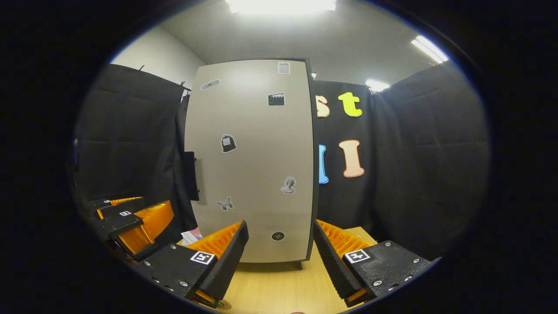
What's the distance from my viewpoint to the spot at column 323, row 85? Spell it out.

forty-two inches

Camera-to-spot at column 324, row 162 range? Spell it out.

thirty-six inches

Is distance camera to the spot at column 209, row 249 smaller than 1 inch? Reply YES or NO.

NO

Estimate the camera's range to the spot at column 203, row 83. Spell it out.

eight inches

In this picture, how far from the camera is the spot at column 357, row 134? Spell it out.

thirty-seven inches

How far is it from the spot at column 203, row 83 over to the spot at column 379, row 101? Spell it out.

fifty-two inches

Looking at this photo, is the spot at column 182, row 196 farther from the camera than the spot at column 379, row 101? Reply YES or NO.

NO

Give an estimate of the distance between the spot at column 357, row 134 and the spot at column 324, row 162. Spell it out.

fifteen inches

